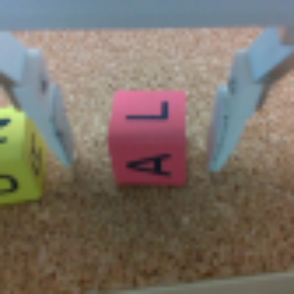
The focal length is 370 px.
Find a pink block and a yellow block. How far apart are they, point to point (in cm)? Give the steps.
Pink block: at (148, 131), depth ≈ 16.6 cm
Yellow block: at (22, 152), depth ≈ 16.5 cm
Offset in the image plane ≈ 5.7 cm
Depth offset = 16.6 - 16.5 = 0.1 cm
Distance = √(offset in the image plane² + depth offset²) = √(5.7² + 0.1²) = 5.7 cm
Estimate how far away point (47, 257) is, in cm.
16.8
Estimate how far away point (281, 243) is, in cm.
16.5
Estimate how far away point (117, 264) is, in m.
0.163
